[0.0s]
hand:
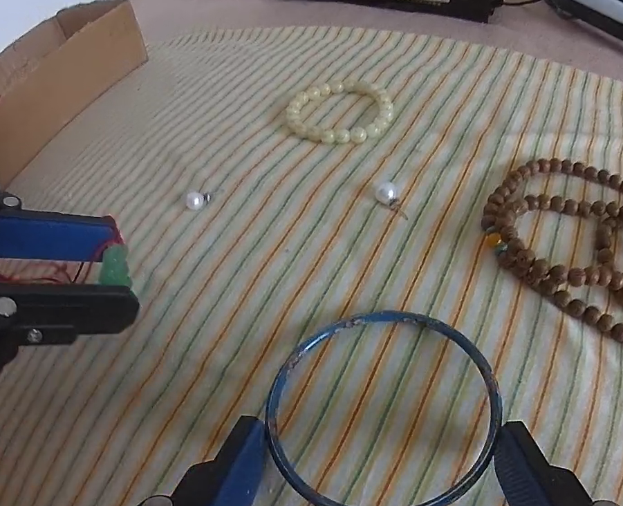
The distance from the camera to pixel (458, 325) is 138mm.
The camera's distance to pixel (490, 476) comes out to 107mm.
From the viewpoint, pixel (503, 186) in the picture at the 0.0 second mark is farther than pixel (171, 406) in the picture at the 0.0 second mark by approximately 29mm.
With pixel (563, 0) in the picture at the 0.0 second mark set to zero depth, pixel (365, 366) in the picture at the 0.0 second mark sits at -161mm.
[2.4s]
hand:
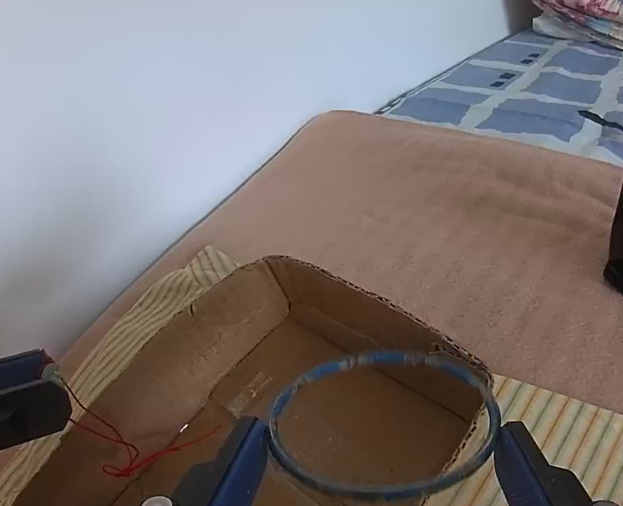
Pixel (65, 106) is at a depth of 333mm.
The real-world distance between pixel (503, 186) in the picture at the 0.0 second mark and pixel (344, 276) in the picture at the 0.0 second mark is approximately 79mm.
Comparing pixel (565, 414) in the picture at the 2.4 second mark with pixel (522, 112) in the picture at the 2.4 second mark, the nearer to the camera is pixel (565, 414) in the picture at the 2.4 second mark.
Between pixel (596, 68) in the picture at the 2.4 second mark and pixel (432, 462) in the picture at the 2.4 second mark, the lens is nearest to pixel (432, 462) in the picture at the 2.4 second mark.
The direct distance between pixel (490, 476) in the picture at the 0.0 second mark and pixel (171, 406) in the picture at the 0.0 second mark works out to 110mm.
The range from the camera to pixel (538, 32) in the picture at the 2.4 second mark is 800mm.
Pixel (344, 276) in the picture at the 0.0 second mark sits 159mm from the camera.
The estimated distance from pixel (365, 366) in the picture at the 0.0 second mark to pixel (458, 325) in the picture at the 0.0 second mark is 35mm.
